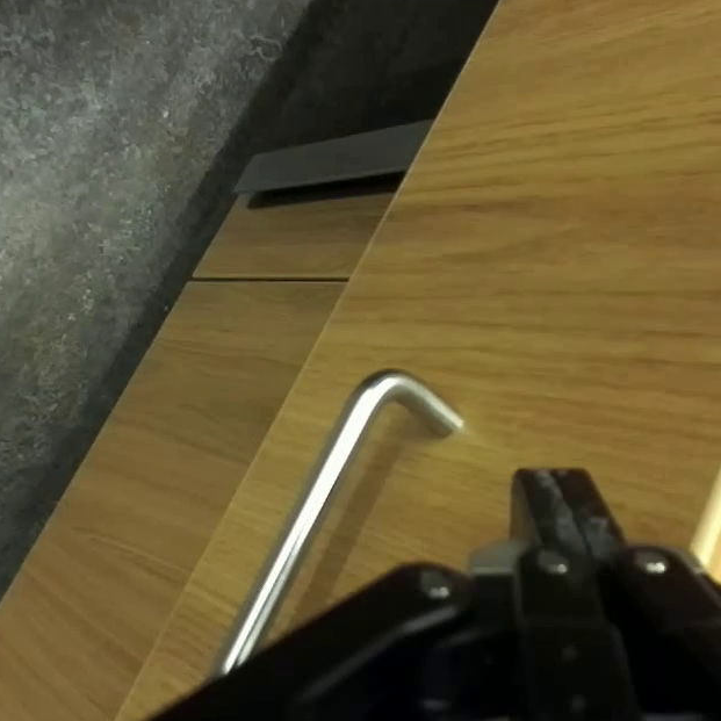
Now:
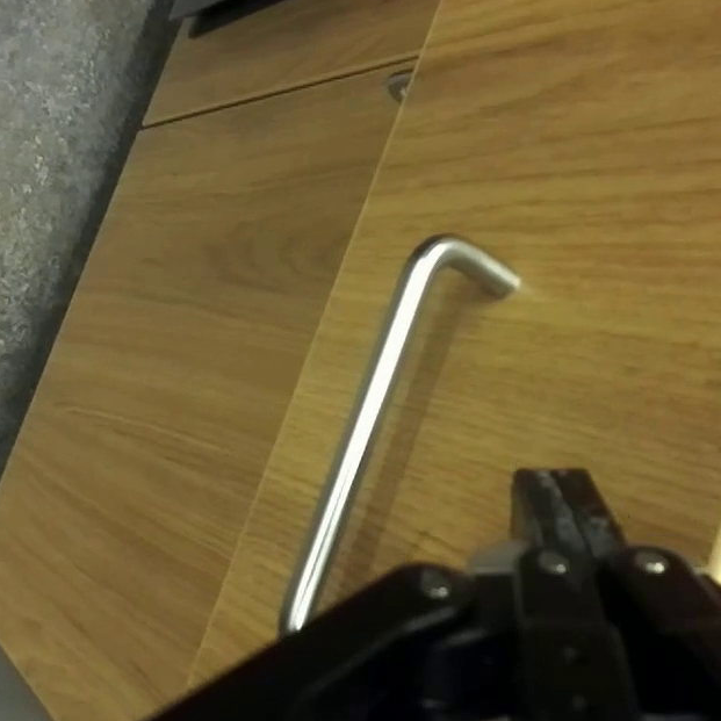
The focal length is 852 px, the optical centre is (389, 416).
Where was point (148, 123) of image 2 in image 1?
[199, 276]
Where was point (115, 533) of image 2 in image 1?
[133, 669]
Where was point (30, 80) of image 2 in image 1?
[92, 222]
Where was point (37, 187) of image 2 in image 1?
[81, 316]
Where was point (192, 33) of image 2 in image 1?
[251, 204]
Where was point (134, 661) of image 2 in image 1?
out of view
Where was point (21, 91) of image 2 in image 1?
[82, 230]
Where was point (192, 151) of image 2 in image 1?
[244, 313]
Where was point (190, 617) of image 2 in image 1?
out of view
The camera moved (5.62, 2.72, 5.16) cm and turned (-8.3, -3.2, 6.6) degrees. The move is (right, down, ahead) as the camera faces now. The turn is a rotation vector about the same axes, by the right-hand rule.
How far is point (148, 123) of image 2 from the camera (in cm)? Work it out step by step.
Match in image 1: (199, 276)
Lens distortion: small
With the camera's turn undone = (199, 276) rotated by (8.3, 3.2, -6.6) degrees = (221, 169)
Parallax in x = 221 - 148 = 73 px
Pixels from centre = 221 - 389 = -168 px
Depth = (focal length · move right - pixels from centre · move ahead) / parallax = (852 · 5.62 - (-168) · 5.16) / 73 = (4788.24 - (-866.88)) / 73 = 5655.12 / 73 = 77.5 cm
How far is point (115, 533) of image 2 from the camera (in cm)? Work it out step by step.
Match in image 1: (133, 669)
Lens distortion: small
With the camera's turn undone = (133, 669) rotated by (8.3, 3.2, -6.6) degrees = (214, 560)
Parallax in x = 214 - 115 = 99 px
Pixels from centre = 214 - 389 = -175 px
Depth = (focal length · move right - pixels from centre · move ahead) / parallax = (852 · 5.62 - (-175) · 5.16) / 99 = (4788.24 - (-903)) / 99 = 5691.24 / 99 = 57.5 cm
